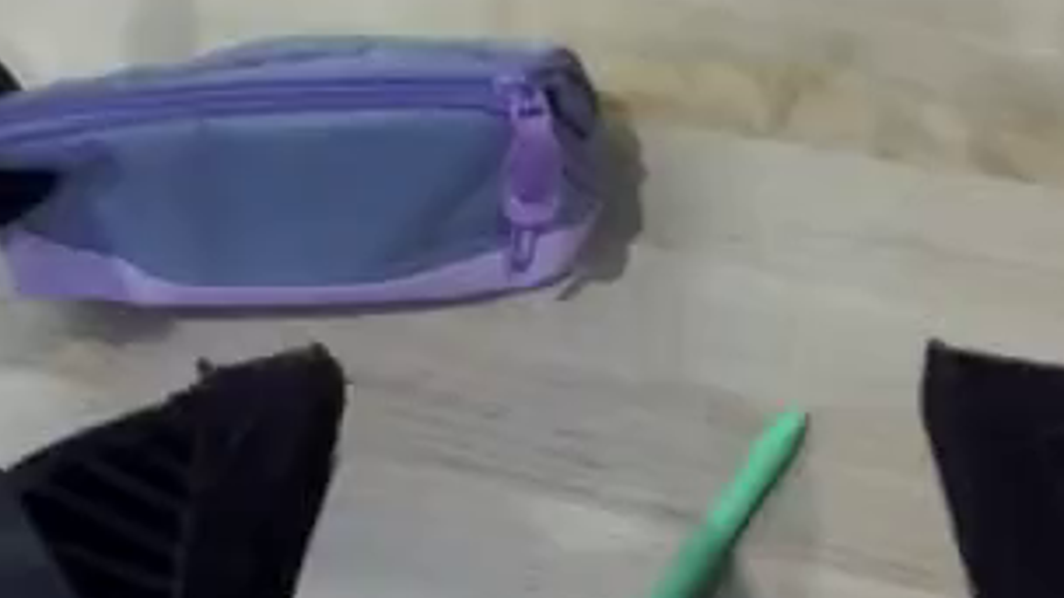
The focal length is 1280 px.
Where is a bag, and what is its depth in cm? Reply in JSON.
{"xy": [295, 173], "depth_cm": 37.5}
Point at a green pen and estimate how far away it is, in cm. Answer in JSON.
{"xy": [684, 585], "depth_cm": 38.7}
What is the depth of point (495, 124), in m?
0.366
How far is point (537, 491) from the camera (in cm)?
41.3
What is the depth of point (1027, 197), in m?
0.413
